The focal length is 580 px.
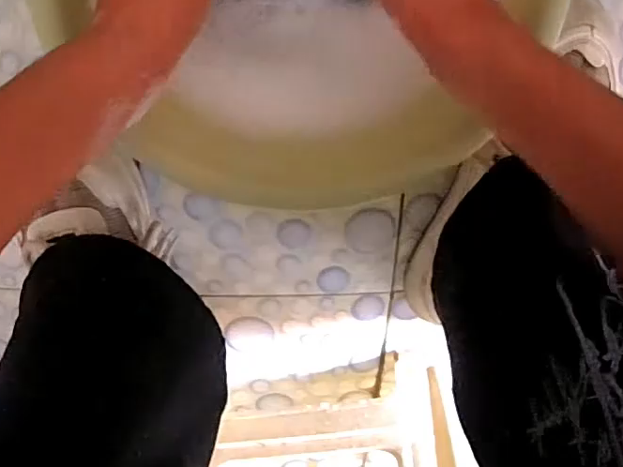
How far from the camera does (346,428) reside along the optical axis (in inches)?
17.94

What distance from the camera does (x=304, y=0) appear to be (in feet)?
1.041

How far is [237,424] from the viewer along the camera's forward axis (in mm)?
463

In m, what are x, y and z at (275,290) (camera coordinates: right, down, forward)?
(-0.029, 0.047, 0.473)

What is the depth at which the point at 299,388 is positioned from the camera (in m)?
0.534

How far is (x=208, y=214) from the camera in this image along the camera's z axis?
1.417 ft

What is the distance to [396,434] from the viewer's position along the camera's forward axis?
0.447 m

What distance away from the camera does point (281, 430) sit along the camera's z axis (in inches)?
17.91

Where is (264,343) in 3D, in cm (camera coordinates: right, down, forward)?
(-3.9, 9.7, 50.1)

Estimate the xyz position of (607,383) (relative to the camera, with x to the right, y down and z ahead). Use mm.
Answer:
(119, 64, 207)

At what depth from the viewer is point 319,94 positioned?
33.2 centimetres

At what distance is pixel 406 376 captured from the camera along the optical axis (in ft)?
1.609
